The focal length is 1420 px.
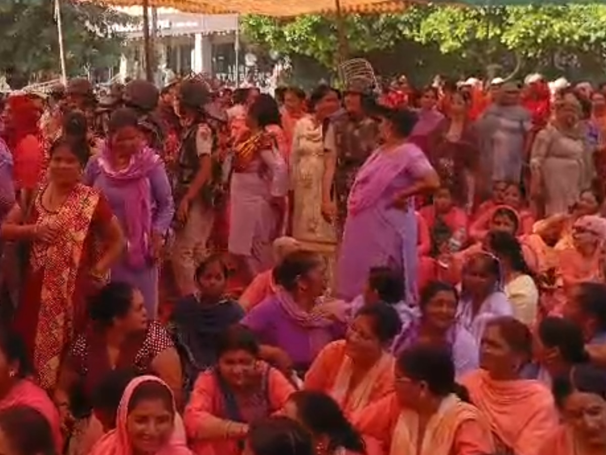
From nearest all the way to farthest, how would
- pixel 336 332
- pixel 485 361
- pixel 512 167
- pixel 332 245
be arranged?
1. pixel 485 361
2. pixel 336 332
3. pixel 332 245
4. pixel 512 167

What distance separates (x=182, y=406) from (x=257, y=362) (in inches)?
17.7

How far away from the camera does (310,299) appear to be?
579cm

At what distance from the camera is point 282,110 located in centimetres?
1074

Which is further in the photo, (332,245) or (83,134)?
(332,245)

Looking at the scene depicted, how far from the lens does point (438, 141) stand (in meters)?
9.85

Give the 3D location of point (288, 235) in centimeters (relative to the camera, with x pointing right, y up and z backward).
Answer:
(-9, -5, -887)

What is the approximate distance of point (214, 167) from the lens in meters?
7.93

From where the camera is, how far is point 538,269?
7109 mm

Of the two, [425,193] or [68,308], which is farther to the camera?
[425,193]

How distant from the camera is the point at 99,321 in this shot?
5098 mm

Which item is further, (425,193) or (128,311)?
(425,193)

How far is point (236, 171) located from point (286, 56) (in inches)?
885

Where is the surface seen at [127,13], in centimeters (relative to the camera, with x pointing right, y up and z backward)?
(-365, 444, -2953)

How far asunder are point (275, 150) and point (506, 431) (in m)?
3.97

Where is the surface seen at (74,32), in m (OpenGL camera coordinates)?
(-4.23, 3.62, -26.38)

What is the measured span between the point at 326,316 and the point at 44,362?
1165mm

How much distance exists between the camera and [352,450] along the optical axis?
14.0 feet

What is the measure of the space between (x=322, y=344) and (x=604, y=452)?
177 centimetres

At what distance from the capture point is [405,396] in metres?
4.47

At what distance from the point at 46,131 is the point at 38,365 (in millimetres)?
4497

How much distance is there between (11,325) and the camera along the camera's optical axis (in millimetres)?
5641

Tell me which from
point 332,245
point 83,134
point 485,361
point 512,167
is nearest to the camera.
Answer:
point 485,361
